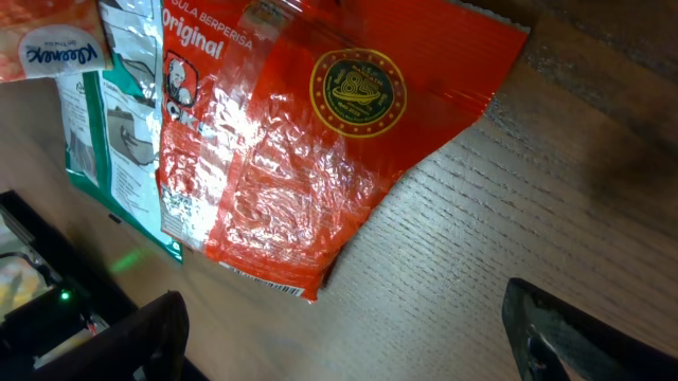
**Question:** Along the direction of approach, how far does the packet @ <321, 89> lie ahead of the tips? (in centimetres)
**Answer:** around 3.4 centimetres

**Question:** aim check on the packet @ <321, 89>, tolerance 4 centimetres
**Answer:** no

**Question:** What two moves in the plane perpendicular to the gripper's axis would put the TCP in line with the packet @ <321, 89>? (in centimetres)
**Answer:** left: 0.4 centimetres, up: 5.6 centimetres

